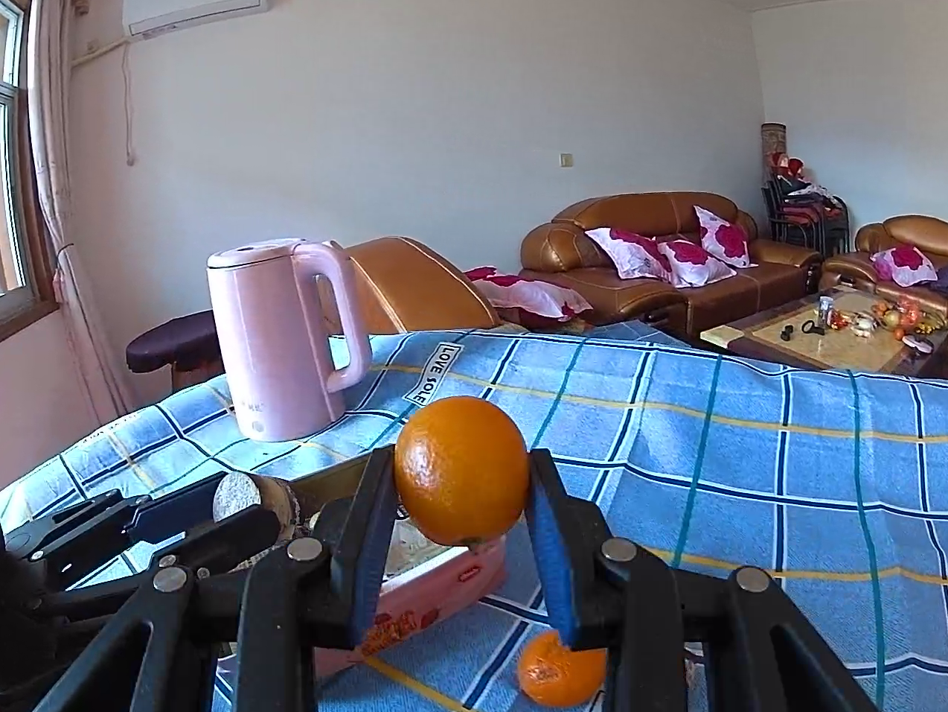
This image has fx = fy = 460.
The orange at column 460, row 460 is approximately 3.2 cm in width.
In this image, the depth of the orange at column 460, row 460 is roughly 10.2 cm.
